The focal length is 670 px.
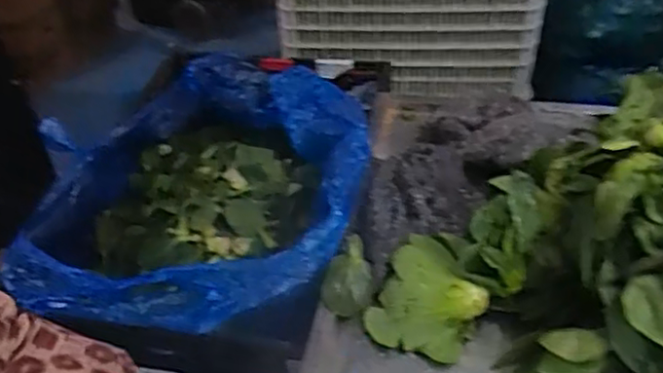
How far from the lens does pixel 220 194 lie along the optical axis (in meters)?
0.97

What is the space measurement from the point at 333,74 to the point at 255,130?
16.7 centimetres

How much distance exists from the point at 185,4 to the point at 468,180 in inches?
83.81

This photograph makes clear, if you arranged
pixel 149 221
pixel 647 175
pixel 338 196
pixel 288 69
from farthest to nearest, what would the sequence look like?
pixel 288 69 → pixel 149 221 → pixel 338 196 → pixel 647 175

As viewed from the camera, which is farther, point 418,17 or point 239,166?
point 418,17

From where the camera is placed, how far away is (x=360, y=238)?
0.72 meters

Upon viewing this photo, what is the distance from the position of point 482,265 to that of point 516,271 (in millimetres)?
42

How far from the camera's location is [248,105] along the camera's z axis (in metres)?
1.07

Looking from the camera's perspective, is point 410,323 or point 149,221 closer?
point 410,323

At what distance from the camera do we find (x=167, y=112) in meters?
1.04

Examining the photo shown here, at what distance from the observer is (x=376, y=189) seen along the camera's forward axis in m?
0.74

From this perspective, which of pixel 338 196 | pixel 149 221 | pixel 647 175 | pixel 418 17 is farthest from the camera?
pixel 418 17

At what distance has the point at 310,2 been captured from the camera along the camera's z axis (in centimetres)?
152.1

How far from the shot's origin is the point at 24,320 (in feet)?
1.41

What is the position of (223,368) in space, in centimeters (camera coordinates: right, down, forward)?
(-12.2, 20.5, 74.6)

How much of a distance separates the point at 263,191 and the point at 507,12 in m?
0.86

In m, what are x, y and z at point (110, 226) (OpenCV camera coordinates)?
(-0.322, 0.058, 0.961)

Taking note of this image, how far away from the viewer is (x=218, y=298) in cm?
69.4

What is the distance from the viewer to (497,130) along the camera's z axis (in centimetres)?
81.8

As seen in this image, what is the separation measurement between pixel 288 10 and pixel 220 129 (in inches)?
21.44

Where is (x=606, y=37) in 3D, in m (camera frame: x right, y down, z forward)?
(0.661, -0.359, 1.626)

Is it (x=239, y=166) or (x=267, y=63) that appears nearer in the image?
(x=239, y=166)

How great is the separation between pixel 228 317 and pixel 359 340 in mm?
142
